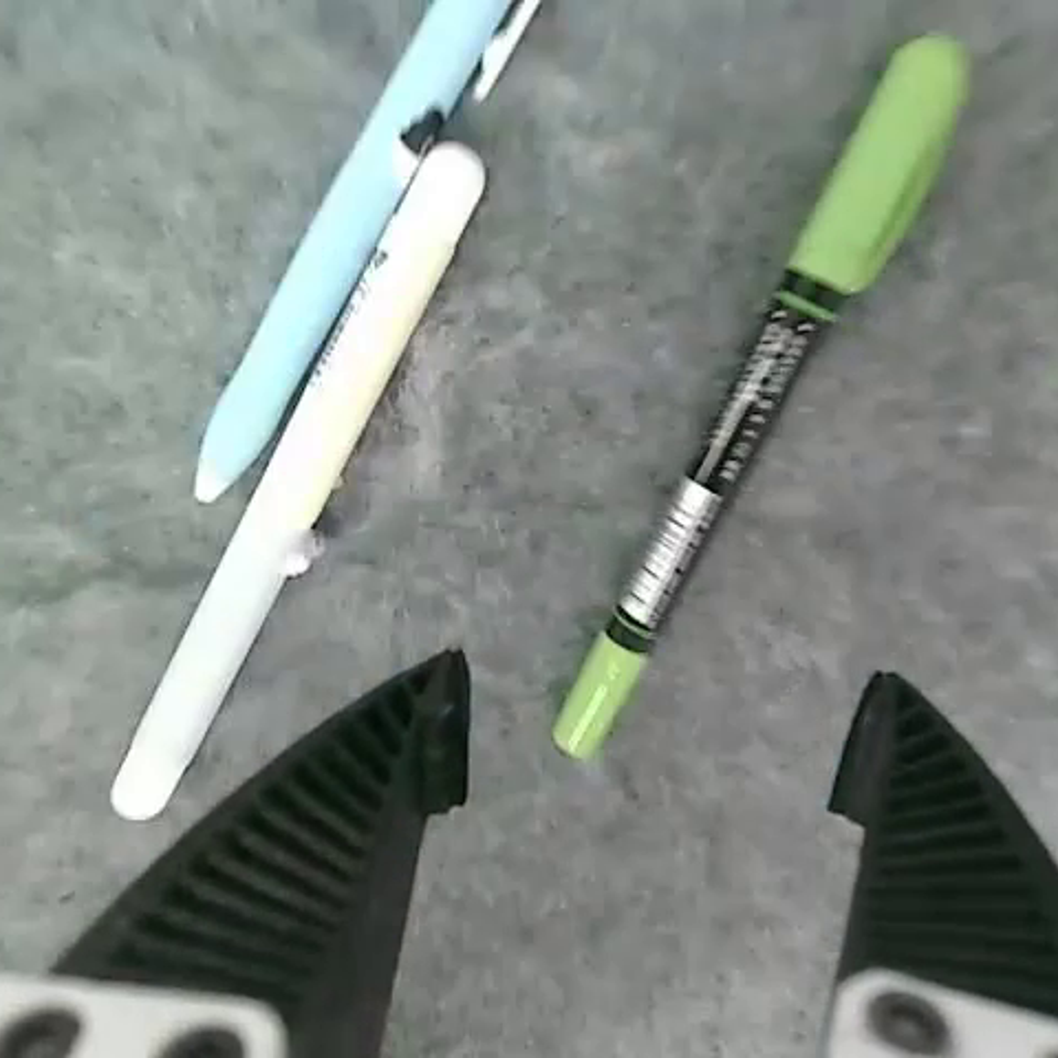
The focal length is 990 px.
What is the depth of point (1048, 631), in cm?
19.9
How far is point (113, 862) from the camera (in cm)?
21.6
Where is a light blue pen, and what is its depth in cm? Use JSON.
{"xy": [461, 42], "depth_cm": 16.8}
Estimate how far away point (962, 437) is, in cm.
18.9
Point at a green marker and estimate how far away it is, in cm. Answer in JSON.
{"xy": [893, 155], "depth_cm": 16.4}
